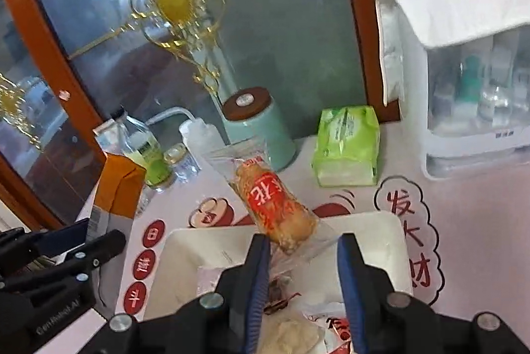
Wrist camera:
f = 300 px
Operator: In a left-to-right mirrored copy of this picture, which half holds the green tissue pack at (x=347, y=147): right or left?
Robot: Left
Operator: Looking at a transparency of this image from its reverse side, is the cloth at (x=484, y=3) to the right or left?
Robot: Left
